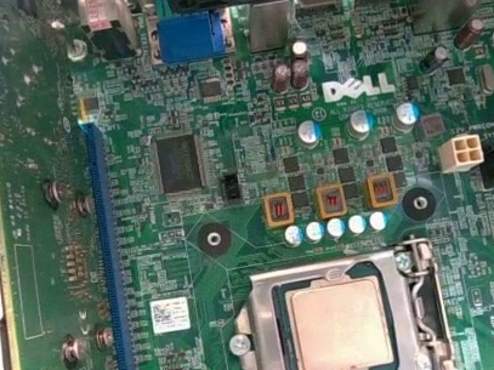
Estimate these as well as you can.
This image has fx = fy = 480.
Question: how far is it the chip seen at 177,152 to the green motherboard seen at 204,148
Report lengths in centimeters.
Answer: Roughly 1.0 centimeters.

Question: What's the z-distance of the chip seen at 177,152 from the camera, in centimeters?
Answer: The chip seen at 177,152 sits about 17.3 centimeters away.

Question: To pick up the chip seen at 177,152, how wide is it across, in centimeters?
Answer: About 1.5 centimeters.

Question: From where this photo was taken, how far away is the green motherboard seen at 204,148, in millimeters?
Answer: Roughly 176 millimeters.

